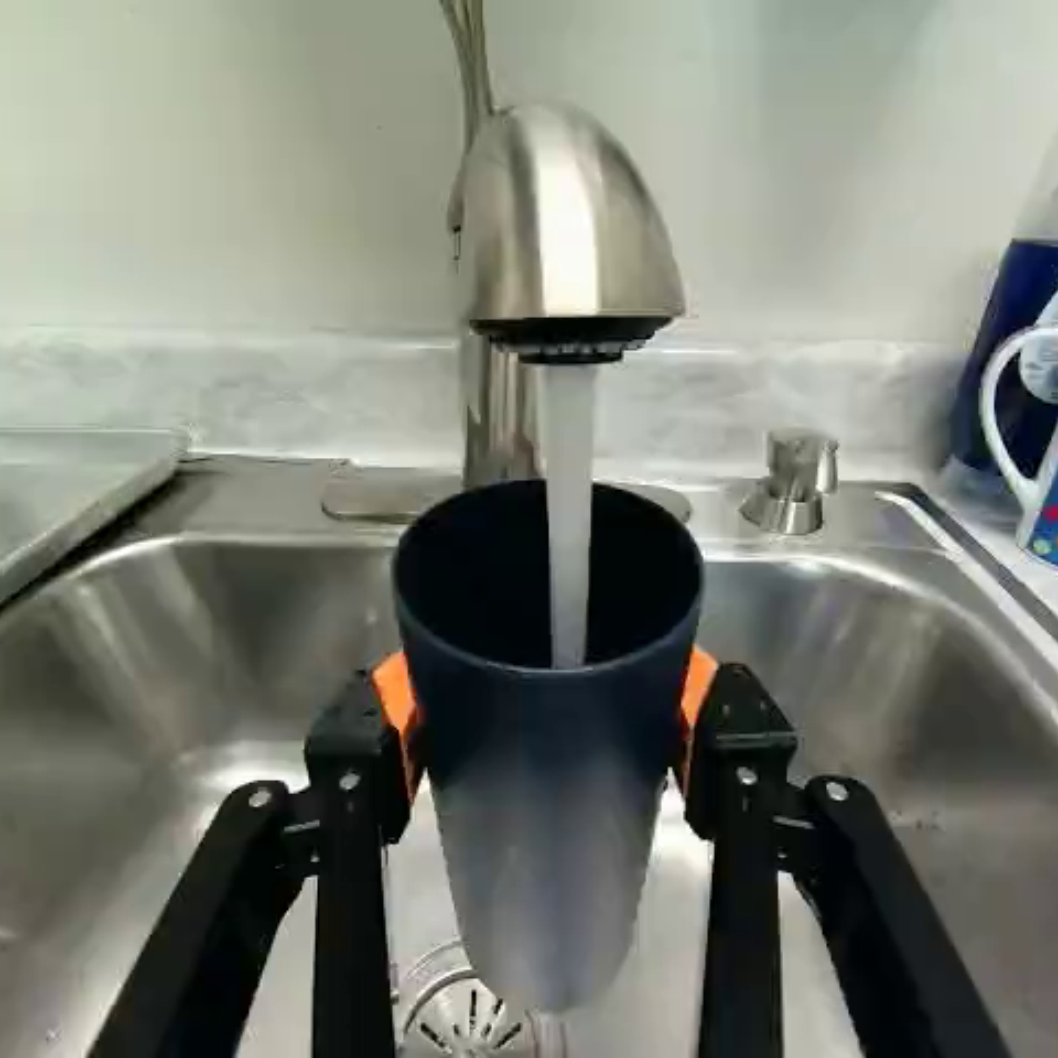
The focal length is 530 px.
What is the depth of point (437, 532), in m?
0.128
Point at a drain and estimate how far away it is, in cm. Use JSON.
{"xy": [459, 1019], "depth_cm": 31.7}
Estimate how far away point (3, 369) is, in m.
0.426
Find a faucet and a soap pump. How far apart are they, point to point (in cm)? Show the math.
Faucet: pixel (571, 223), depth: about 10.7 cm
Soap pump: pixel (787, 481), depth: about 34.4 cm
Offset in the image plane: about 15.6 cm
Depth offset = 34.4 - 10.7 = 23.7 cm
Total distance = sqrt(offset in the image plane^2 + depth offset^2) = sqrt(15.6^2 + 23.7^2) = 28.4 cm
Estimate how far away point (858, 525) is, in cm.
36.3
